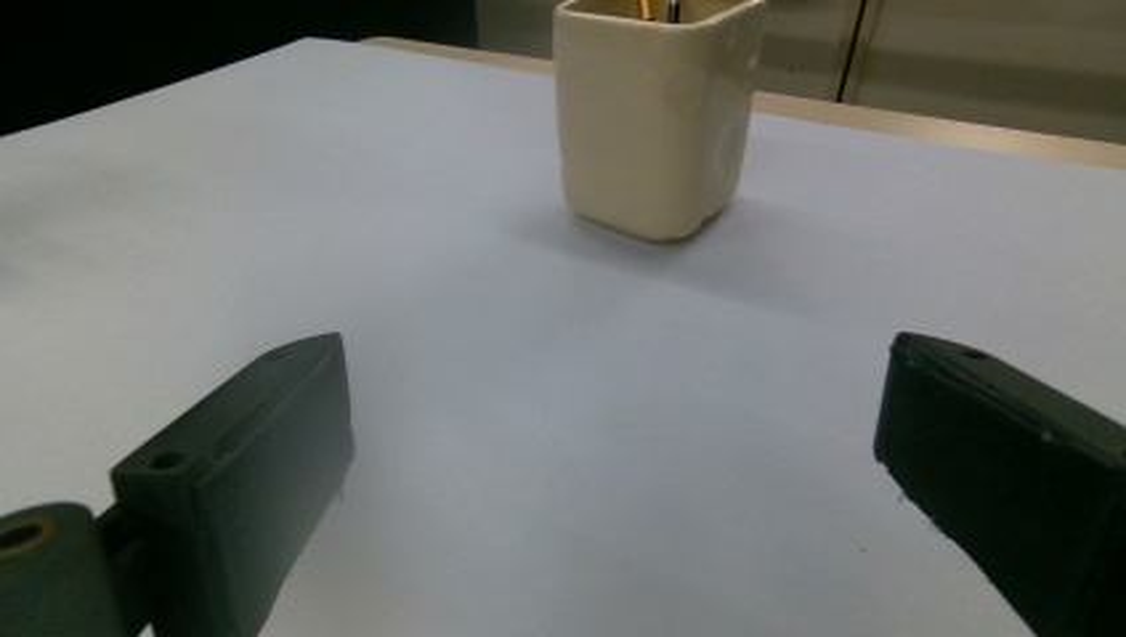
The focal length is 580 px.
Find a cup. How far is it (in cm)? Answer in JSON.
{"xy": [657, 118], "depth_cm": 25.8}
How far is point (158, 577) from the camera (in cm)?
5.9
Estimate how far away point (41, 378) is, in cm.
25.6
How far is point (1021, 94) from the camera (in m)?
1.214
